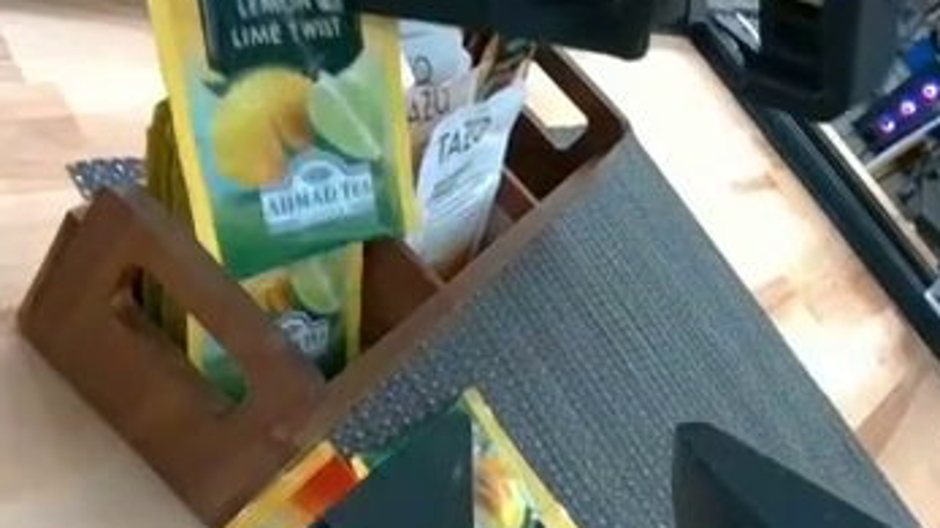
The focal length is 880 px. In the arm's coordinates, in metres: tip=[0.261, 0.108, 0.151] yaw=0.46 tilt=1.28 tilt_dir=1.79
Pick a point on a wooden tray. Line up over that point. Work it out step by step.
Wooden tray: at (218, 445)
Going straight down, the gripper lands: below the picture
Gap right in the picture ~ -0.013 m
Gap up in the picture ~ 0.069 m
Picture right, in the arm's axes = (cos(yaw), sin(yaw)) = (cos(0.46), sin(0.46)) = (0.896, 0.444)
Picture up, in the arm's axes = (-sin(yaw), cos(yaw)) = (-0.444, 0.896)
Move = gap right * picture right + gap up * picture up = -0.013 * (0.896, 0.444) + 0.069 * (-0.444, 0.896) = (-0.042, 0.056) m
New position = tip + move = (0.261, 0.108) + (-0.042, 0.056) = (0.219, 0.164) m
Length of the move = sqrt((-0.042)**2 + 0.056**2) = 0.070 m
Lined up before moving (within 0.02 m)? 0.070 >= 0.02, so no
